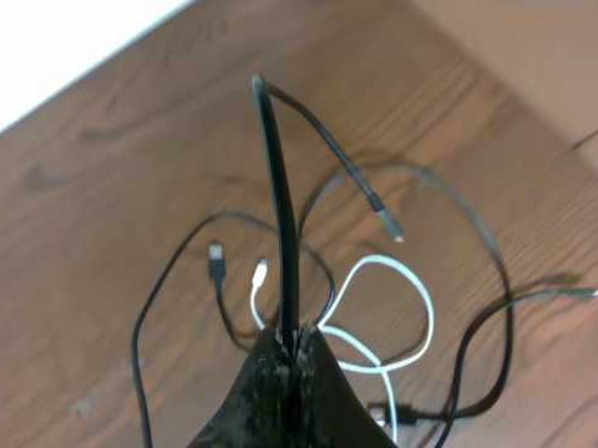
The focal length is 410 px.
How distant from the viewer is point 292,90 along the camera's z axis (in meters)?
0.445

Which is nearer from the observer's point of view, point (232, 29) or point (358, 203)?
point (358, 203)

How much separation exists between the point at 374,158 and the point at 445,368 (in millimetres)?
212

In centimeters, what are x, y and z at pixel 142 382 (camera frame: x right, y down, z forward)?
(-14.8, 15.0, 37.4)

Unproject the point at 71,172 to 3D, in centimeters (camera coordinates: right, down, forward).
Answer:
(-24.9, -5.7, 43.0)

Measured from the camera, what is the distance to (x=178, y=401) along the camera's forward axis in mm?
369

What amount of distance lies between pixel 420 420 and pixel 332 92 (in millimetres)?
334

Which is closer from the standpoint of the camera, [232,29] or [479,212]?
[479,212]

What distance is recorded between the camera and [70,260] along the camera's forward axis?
0.406 m

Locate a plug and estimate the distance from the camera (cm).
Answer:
(216, 258), 40.1 cm

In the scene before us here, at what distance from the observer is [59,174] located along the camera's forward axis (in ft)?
1.409

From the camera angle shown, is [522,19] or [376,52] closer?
[522,19]

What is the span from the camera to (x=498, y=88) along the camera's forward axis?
434mm

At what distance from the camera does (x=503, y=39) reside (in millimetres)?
411

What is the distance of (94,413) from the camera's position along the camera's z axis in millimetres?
368

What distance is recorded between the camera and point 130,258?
1.326 ft

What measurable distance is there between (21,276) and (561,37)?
22.25 inches

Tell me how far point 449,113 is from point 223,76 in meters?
0.249
